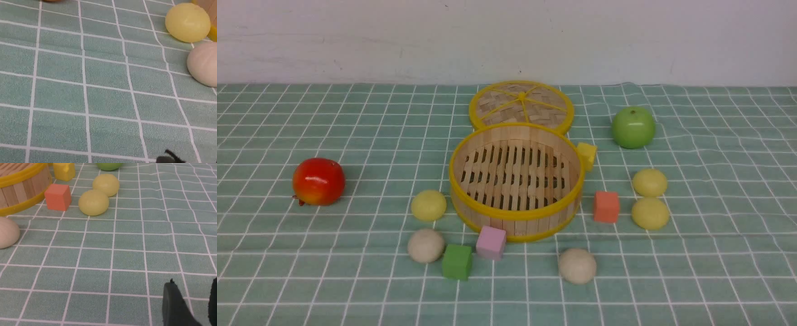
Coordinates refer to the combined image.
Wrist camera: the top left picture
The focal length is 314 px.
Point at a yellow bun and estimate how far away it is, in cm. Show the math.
Position in the image: (188, 22)
Opposite edges: (167, 12), (208, 33)
Apparent size = sqrt((208 - 167)^2 + (33 - 12)^2) = 46 px
Actual size: about 5.4 cm
Distance = focal length * actual size / apparent size = 314 * 5.4 / 46 = 36.9 cm
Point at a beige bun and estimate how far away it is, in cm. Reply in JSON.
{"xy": [212, 64], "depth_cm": 32.1}
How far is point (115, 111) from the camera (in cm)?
27.7
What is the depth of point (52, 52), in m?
0.311
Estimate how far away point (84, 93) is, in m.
0.283
